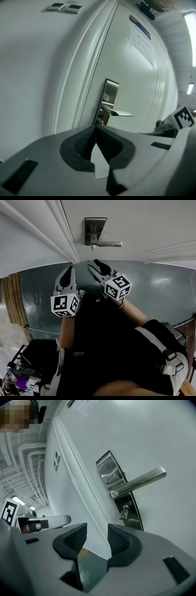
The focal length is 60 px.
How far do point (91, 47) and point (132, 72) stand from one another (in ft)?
0.819

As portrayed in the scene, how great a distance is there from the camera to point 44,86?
166 millimetres

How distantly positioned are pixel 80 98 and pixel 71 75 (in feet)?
0.287

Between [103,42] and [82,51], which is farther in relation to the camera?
[103,42]

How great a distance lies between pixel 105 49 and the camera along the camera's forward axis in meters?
0.232

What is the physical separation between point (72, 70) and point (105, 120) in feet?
0.808

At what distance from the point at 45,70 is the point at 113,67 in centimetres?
27.6

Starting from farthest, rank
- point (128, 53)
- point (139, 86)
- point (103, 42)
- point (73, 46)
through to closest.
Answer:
point (139, 86) > point (128, 53) > point (103, 42) > point (73, 46)

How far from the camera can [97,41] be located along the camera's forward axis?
204 millimetres

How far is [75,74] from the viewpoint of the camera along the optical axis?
18.9 centimetres

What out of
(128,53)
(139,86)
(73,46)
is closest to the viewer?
(73,46)

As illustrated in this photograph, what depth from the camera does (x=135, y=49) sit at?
0.293m

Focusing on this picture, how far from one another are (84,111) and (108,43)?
330mm

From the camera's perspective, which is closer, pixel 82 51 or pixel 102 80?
pixel 82 51

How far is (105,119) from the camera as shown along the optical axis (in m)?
0.276

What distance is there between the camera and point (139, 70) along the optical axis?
1.058 feet

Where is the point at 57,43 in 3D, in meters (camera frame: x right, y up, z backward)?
(-0.146, 0.202, -0.153)

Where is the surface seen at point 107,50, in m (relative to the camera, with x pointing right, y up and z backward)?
(0.048, 0.218, -0.236)

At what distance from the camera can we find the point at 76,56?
0.174 meters

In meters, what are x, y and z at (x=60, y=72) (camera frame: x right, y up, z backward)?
(-0.119, 0.083, -0.168)

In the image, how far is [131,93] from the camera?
0.323 metres

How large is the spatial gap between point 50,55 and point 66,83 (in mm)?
125

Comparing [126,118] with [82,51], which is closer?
[82,51]
